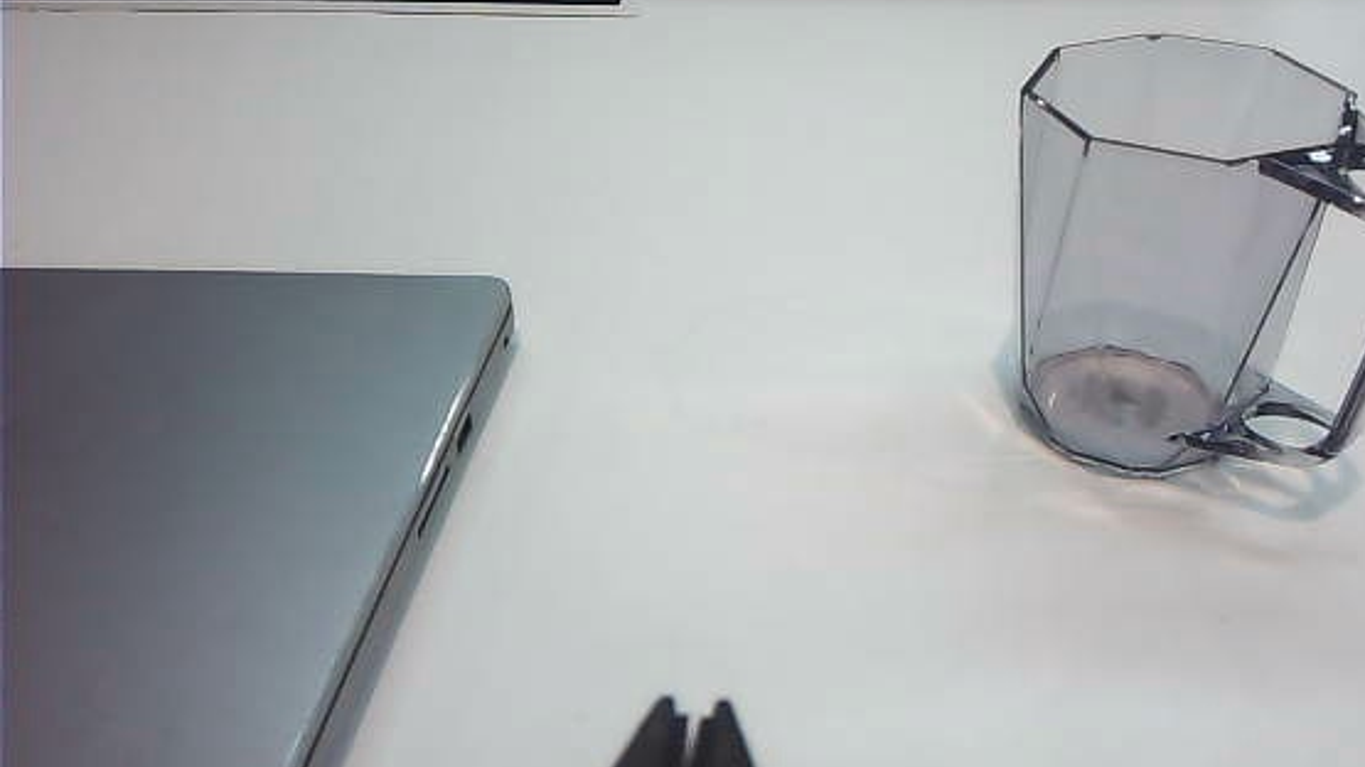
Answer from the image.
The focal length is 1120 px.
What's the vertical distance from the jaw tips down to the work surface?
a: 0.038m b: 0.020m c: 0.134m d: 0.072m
c
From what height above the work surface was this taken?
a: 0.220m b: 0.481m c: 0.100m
a
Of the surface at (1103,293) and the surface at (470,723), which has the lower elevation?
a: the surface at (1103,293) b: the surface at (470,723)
b
